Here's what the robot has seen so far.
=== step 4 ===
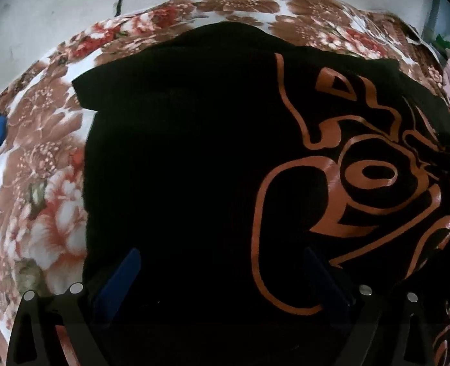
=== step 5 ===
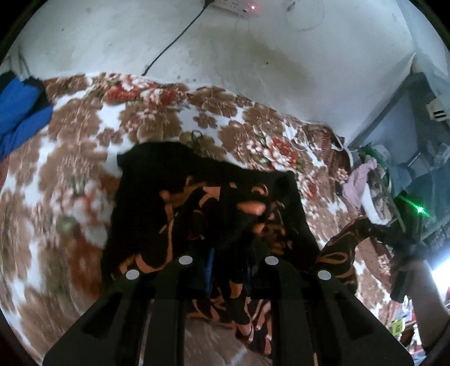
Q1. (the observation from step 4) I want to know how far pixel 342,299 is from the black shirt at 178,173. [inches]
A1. 4.1

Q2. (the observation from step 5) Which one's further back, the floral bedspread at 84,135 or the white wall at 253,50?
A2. white wall

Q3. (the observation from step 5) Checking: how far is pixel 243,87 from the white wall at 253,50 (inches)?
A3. 6.9

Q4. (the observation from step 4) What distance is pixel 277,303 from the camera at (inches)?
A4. 3.5

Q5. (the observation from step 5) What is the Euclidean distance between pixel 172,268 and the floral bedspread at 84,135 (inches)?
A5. 19.3

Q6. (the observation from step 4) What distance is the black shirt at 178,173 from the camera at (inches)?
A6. 4.4

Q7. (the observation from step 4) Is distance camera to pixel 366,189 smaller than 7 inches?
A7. Yes

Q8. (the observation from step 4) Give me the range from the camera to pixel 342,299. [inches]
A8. 2.4

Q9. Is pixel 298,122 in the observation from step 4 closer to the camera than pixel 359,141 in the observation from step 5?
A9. Yes

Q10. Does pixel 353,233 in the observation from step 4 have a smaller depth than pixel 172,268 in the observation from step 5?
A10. No

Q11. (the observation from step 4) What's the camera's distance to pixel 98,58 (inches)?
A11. 10.1

